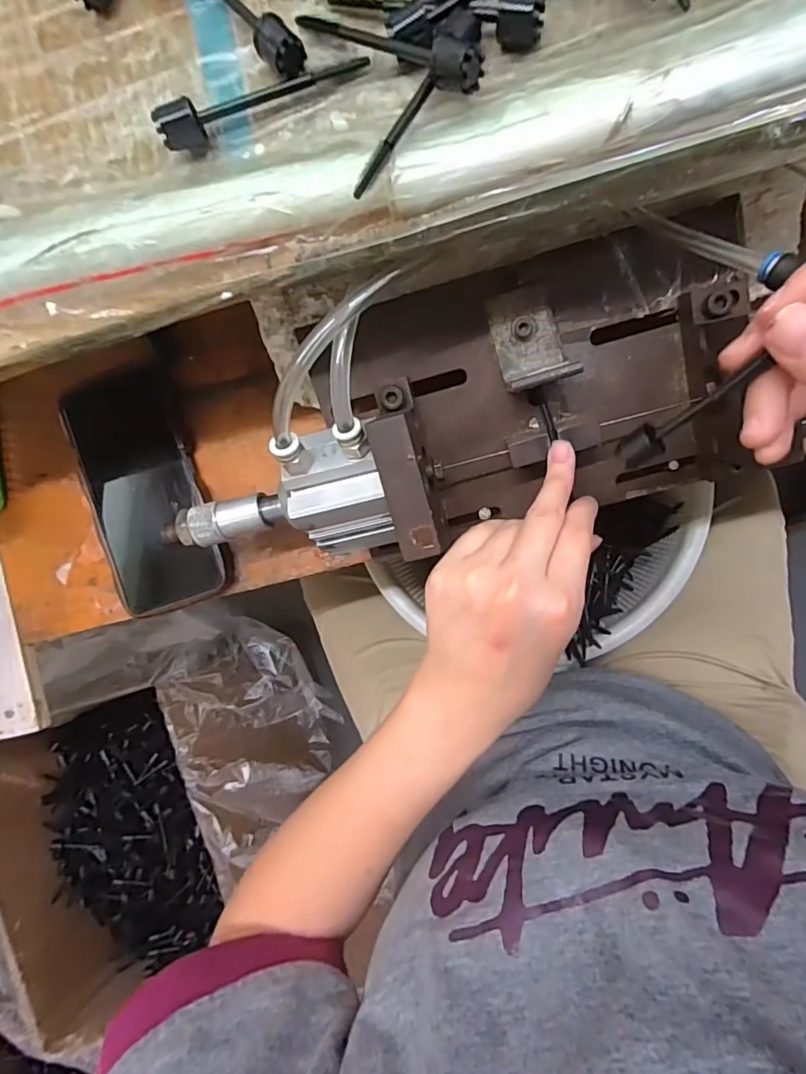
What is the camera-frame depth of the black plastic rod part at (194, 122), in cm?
20.1
